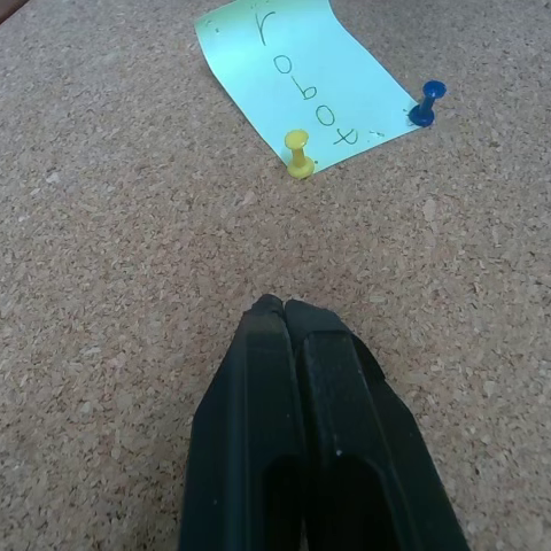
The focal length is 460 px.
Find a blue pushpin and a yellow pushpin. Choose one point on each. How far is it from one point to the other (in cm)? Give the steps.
Blue pushpin: at (421, 115), depth: about 14.0 cm
Yellow pushpin: at (302, 165), depth: about 13.0 cm
Offset in the image plane: about 4.3 cm
Depth offset = 14.0 - 13.0 = 1.0 cm
Distance = sqrt(offset in the image plane^2 + depth offset^2) = sqrt(4.3^2 + 1.0^2) = 4.4 cm
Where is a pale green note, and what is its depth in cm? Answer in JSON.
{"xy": [284, 57], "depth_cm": 16.4}
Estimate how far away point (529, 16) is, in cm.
17.3
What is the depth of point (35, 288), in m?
0.12
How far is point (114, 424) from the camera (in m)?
0.10
